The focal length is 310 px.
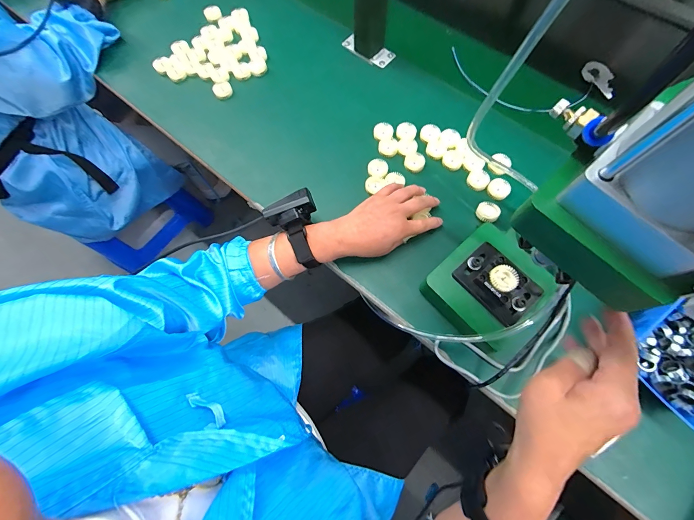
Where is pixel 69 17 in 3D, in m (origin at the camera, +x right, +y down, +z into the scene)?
(-0.498, -0.436, 0.565)

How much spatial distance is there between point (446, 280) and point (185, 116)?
0.532 metres

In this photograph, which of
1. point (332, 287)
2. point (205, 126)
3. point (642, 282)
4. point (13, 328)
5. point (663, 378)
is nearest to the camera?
point (642, 282)

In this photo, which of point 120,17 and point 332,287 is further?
point 332,287

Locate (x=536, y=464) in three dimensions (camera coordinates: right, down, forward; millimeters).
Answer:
(143, 154, 237)

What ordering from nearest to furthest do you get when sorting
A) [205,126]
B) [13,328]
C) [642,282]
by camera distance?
[642,282] → [13,328] → [205,126]

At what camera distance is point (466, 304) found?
0.399 meters

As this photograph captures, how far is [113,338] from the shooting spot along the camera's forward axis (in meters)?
0.228

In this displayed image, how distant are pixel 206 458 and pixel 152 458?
3.4cm

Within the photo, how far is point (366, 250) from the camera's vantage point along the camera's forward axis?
0.431m

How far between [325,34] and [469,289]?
0.565 m

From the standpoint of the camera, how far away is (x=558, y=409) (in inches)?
9.27

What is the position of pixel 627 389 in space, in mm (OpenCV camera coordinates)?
(201, 93, 225)

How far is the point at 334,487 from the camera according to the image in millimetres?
314

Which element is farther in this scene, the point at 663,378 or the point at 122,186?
the point at 122,186

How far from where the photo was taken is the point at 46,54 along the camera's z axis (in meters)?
0.556

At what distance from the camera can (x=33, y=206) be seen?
0.831 m

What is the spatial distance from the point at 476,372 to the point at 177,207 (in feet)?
4.257

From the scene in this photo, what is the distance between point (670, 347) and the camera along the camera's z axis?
36.4 cm

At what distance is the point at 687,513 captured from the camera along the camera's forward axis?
0.366 m

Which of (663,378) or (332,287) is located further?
(332,287)

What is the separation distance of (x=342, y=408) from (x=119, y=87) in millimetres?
744

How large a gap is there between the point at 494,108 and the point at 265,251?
18.86 inches
